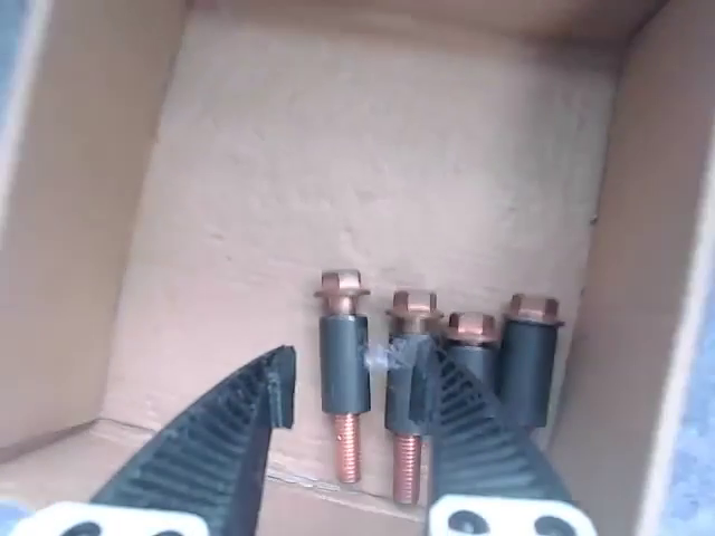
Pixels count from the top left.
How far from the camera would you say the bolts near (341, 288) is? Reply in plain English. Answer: Depth: 19.1cm.
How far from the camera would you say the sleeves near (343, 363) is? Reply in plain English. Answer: Depth: 18.8cm.
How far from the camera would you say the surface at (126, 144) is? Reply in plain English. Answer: Depth: 20.0cm.
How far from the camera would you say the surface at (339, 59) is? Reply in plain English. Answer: Depth: 22.1cm.
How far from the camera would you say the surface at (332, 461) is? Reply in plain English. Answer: Depth: 19.9cm.
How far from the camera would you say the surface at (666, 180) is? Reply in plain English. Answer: Depth: 15.1cm.
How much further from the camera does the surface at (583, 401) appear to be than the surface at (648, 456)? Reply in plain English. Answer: Roughly 4.4cm.
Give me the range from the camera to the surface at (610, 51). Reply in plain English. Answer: Close to 20.4cm.
